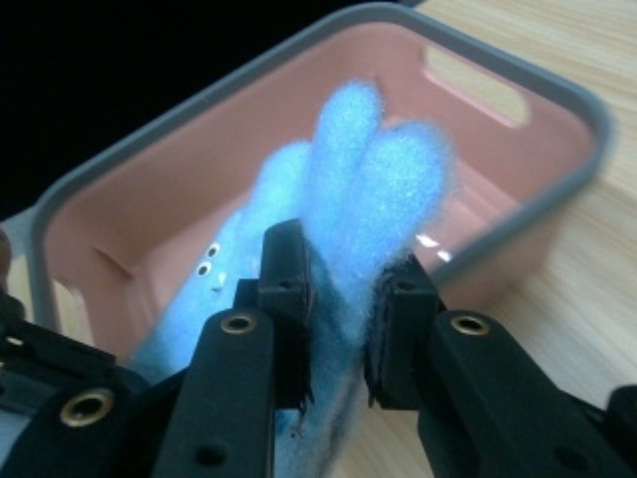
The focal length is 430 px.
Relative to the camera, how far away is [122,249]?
1.001 ft

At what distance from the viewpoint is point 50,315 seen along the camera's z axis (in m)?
0.206

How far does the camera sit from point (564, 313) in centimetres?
23.2

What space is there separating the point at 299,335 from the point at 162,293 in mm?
252

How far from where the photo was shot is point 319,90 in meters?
0.314

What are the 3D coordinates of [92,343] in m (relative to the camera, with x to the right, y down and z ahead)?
(-0.127, 0.059, 0.233)

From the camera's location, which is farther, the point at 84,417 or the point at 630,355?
the point at 630,355

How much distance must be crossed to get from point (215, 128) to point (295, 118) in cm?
6.1

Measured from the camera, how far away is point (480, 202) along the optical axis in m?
0.278

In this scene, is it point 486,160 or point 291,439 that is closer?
point 291,439

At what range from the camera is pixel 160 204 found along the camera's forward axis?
0.304 m

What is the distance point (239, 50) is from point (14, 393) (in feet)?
1.653

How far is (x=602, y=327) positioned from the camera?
0.735 ft

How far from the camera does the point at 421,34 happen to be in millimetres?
264

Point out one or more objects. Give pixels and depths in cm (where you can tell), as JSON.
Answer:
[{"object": "glove", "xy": [363, 158]}, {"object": "bin", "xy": [510, 226], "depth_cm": 17.0}]

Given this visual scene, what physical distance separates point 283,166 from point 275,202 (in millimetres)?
10

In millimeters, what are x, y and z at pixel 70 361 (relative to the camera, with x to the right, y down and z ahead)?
(-53, 26, 88)

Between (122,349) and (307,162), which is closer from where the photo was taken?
(307,162)
